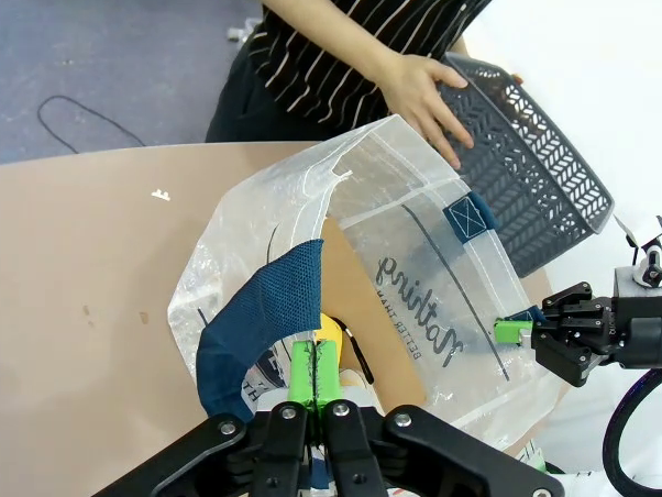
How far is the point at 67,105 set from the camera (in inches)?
49.81

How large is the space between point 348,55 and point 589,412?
54.81 inches

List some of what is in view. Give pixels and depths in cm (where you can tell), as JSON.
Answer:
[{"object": "dark grey basket", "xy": [533, 154]}, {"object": "navy strap", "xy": [265, 316], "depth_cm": 14.3}]

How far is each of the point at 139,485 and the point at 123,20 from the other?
213.4 cm

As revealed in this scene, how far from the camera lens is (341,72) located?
56.8 cm

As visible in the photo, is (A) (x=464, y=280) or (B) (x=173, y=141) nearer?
(A) (x=464, y=280)

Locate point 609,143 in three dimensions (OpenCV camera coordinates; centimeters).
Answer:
(91.5, -36.5, 106.1)

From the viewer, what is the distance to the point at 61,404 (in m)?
0.282

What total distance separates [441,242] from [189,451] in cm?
24.9

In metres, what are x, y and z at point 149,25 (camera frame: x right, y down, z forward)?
(-0.904, -1.117, 1.625)

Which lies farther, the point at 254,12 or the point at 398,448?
the point at 254,12

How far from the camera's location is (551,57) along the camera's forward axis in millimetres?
1177

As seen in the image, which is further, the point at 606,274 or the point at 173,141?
the point at 173,141

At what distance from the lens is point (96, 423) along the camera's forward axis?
11.55 inches

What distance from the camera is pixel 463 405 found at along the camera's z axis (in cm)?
30.5

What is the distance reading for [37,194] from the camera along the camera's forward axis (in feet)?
1.099

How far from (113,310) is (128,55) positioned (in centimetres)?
164.9

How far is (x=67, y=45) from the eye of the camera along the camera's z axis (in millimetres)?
1341
